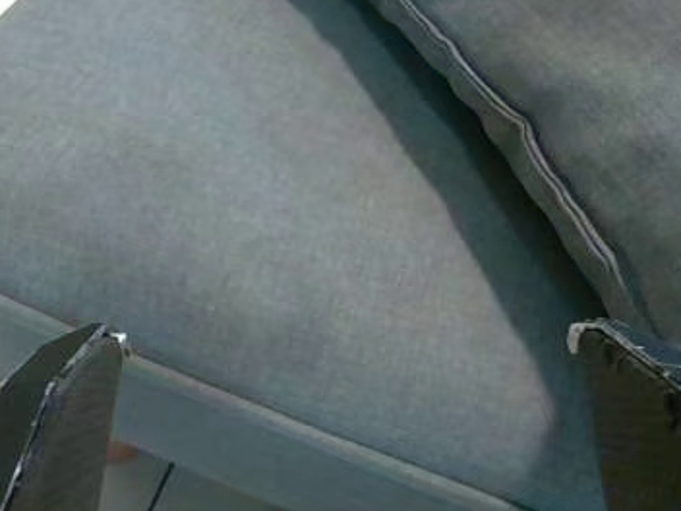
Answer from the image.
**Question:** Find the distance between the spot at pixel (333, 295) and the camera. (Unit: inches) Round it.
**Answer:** 12

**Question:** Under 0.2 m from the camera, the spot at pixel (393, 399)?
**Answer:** No

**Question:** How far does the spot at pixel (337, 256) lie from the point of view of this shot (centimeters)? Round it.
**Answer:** 32

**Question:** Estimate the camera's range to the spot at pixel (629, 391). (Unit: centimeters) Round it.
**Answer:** 10

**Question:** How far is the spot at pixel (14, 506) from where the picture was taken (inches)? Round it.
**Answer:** 3

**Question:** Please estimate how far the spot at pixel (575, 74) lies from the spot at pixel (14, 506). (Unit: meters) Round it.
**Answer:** 0.27

